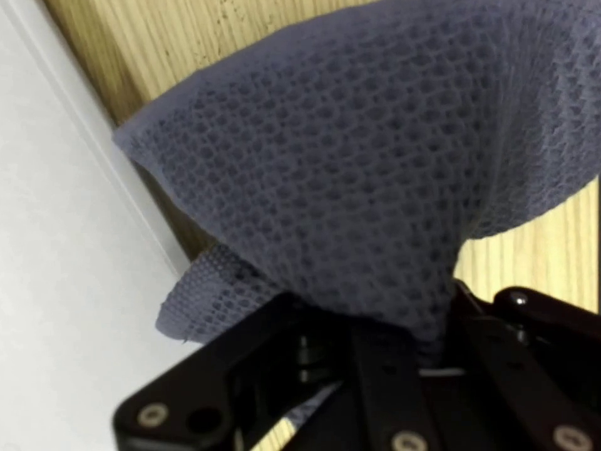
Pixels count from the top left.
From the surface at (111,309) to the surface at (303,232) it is 0.152 m.
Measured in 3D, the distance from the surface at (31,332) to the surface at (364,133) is 0.208 m.
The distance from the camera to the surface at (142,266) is 0.221 m.
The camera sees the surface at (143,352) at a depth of 0.239 m.
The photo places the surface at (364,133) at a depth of 0.120 m.
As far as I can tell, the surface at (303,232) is 0.119 m from the camera.
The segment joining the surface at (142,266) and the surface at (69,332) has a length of 0.056 m.
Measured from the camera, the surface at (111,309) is 0.229 m away.
